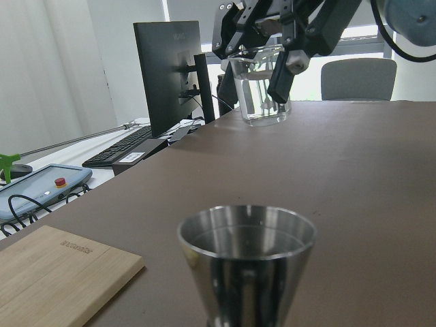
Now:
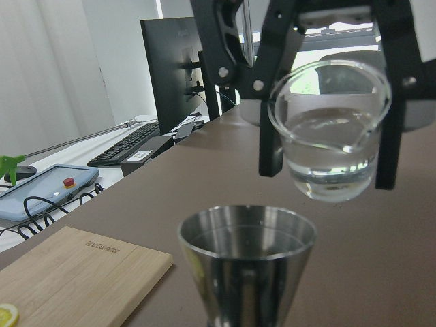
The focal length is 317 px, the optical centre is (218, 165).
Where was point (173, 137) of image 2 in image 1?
[168, 140]
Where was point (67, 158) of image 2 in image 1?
[64, 158]
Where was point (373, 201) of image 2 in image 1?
[354, 209]
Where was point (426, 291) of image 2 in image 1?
[394, 303]
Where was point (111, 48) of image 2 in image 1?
[116, 51]
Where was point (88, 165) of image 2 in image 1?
[83, 165]
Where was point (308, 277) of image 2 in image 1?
hidden
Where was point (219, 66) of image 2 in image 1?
moved
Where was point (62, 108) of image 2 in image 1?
[66, 109]
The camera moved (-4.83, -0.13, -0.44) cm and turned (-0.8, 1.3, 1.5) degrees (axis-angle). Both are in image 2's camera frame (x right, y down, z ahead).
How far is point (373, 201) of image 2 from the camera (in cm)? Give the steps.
Same point in image 1: (354, 209)
Lens distortion: small
Corrected for the turn = (354, 209) rotated by (0.8, -1.3, -1.5) degrees = (346, 201)
Shift in x = 346 - 373 = -27 px
Pixels from centre = 346 - 218 = 128 px
Depth = (focal length * move right - pixels from centre * move ahead) / shift = (317 * (-4.83) - 128 * (-0.44)) / (-27) = (-1531.11 - (-56.32)) / (-27) = -1474.79 / (-27) = 54.6 cm
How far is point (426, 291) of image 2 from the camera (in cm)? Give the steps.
Same point in image 1: (394, 303)
Lens distortion: small
Corrected for the turn = (394, 303) rotated by (0.8, -1.3, -1.5) degrees = (387, 292)
Shift in x = 387 - 426 = -39 px
Pixels from centre = 387 - 218 = 169 px
Depth = (focal length * move right - pixels from centre * move ahead) / shift = (317 * (-4.83) - 169 * (-0.44)) / (-39) = (-1531.11 - (-74.36)) / (-39) = -1456.75 / (-39) = 37.4 cm
